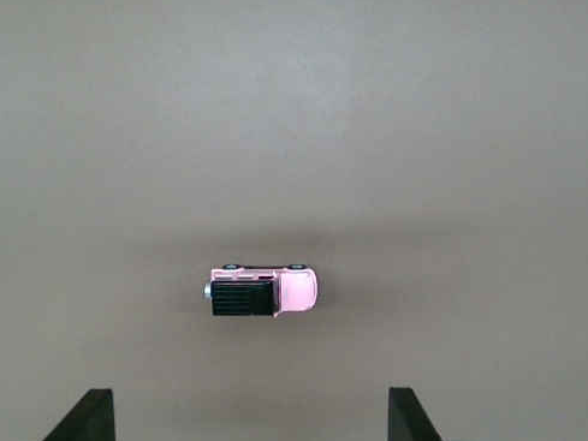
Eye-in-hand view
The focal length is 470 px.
Input: What depth does the camera see the surface at (x=471, y=196) at?
Output: Depth: 56 cm.
Input: Say the depth of the surface at (x=528, y=78).
Output: About 54 cm from the camera.
Input: Estimate the true distance between the surface at (x=348, y=46) and the surface at (x=310, y=317).
Output: I get 33 cm.
